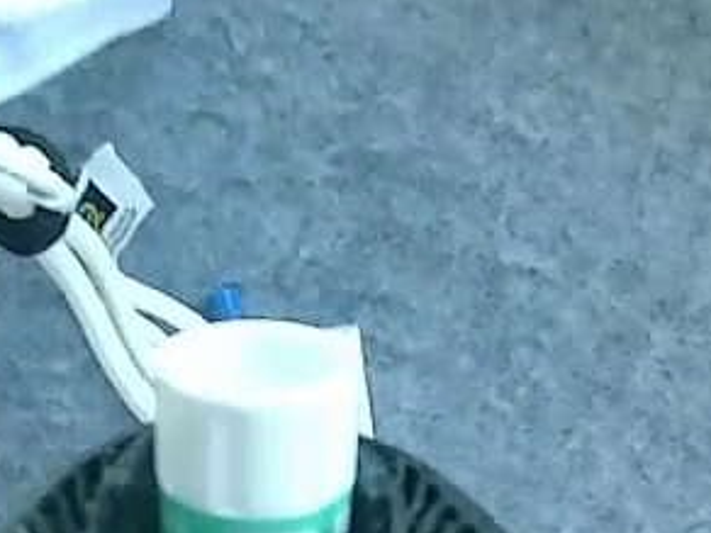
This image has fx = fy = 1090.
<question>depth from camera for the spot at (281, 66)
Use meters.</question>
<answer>That's 0.332 meters.</answer>
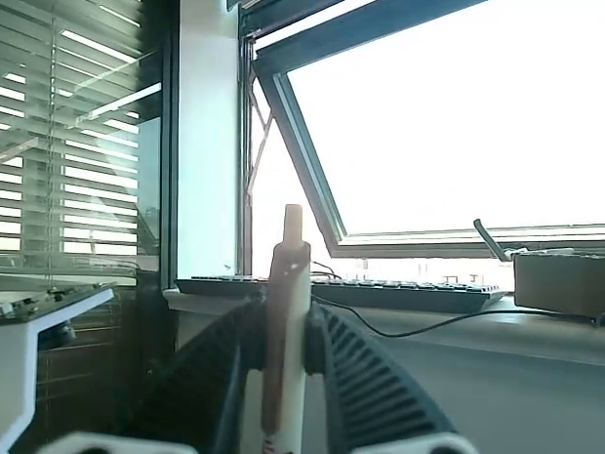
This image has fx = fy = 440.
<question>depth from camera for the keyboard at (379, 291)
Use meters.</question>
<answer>That's 0.459 meters.</answer>
